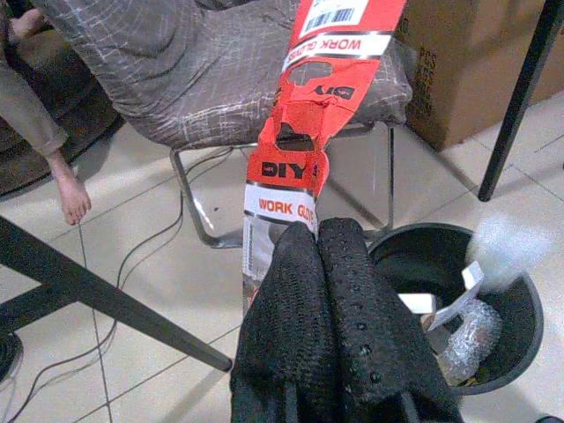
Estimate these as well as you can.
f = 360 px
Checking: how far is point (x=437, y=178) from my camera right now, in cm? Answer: It's 86.8 centimetres away.
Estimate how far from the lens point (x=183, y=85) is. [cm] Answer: It's roughly 57.0 centimetres from the lens.
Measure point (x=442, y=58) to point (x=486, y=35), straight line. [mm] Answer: Best guess: 92 millimetres.
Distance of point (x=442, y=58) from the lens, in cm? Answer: The depth is 73.3 centimetres.
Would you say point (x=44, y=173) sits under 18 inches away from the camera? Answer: No
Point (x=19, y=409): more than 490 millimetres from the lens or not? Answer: Yes
